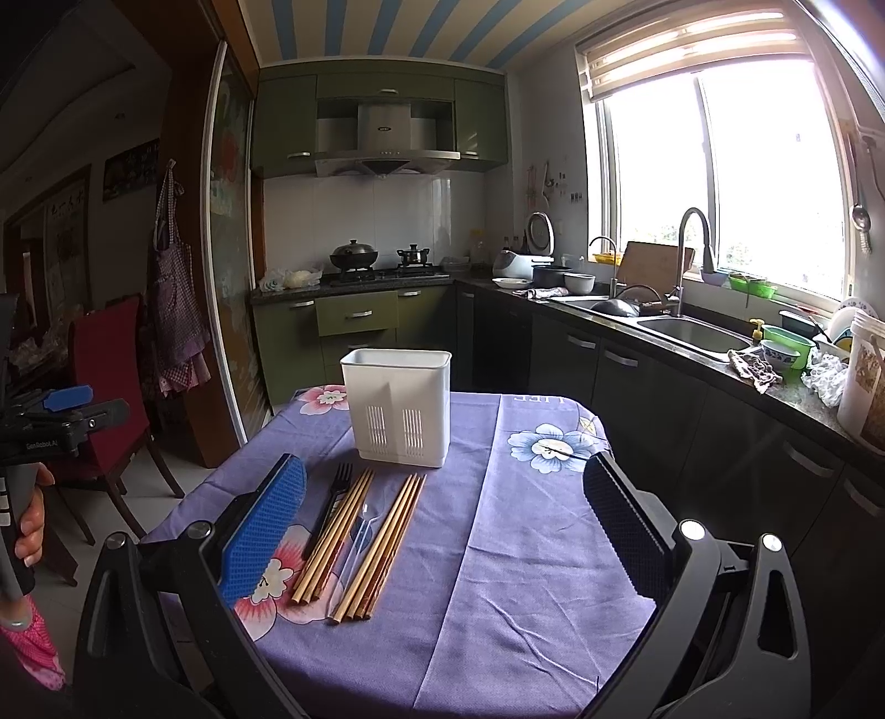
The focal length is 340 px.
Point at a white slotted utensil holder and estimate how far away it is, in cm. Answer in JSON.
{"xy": [396, 405], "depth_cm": 45.5}
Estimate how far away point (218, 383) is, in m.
1.364
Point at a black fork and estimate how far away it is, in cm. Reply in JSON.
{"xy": [329, 506], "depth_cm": 40.1}
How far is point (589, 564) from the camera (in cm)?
29.8
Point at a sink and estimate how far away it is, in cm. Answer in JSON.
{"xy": [686, 332], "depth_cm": 101.8}
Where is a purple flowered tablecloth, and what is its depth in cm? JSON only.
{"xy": [514, 531], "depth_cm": 36.1}
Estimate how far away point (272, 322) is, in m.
1.883
